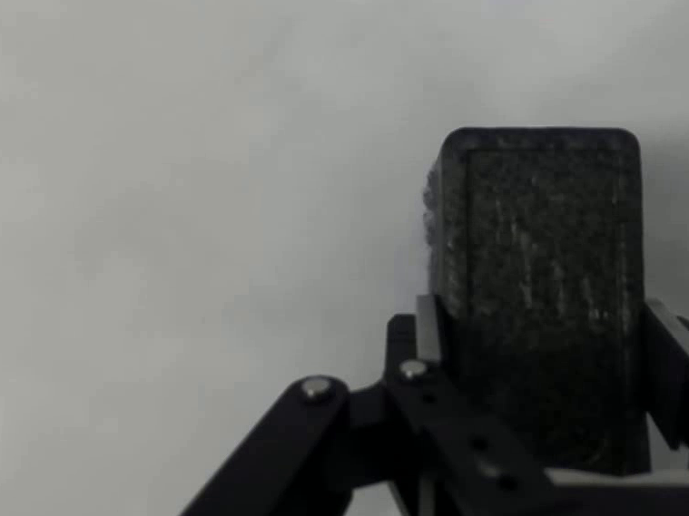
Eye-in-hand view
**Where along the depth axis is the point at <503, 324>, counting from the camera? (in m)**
0.152 metres.

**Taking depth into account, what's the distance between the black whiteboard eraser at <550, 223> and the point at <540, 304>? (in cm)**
2.1 centimetres.

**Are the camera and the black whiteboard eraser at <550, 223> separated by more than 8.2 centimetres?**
Yes.

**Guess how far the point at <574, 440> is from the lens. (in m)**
0.147 metres.

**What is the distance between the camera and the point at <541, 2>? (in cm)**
22.4 centimetres.

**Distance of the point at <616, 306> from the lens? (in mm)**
149 millimetres.

